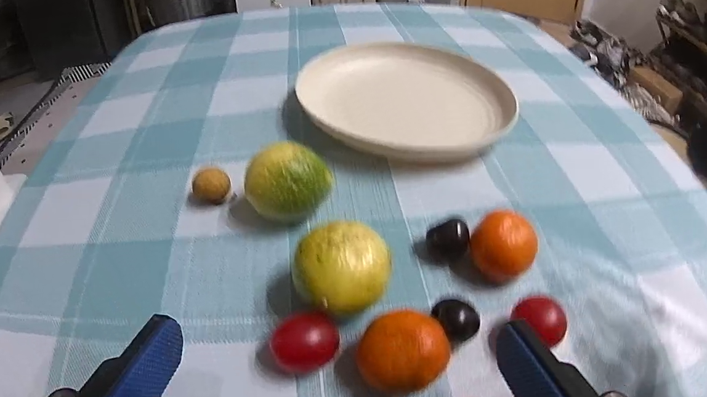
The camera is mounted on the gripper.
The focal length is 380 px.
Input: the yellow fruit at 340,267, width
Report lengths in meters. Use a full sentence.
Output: In reality, the yellow fruit at 340,267 is 0.054m wide.
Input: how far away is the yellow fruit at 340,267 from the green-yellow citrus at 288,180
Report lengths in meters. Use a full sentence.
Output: Going straight from the green-yellow citrus at 288,180 to the yellow fruit at 340,267 covers 0.083m.
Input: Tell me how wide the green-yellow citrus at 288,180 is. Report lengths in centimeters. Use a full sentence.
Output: The span of the green-yellow citrus at 288,180 from edge to edge is 5.9cm.
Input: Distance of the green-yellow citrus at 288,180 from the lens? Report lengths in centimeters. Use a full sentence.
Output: The green-yellow citrus at 288,180 lies at roughly 25.0cm from the camera.
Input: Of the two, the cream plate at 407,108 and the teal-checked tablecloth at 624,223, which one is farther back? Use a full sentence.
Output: Between the teal-checked tablecloth at 624,223 and the cream plate at 407,108, the one that lies farther from the camera is the cream plate.
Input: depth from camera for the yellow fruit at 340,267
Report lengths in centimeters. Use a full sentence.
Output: Relative to the camera, the yellow fruit at 340,267 sits at a depth of 19.3cm.
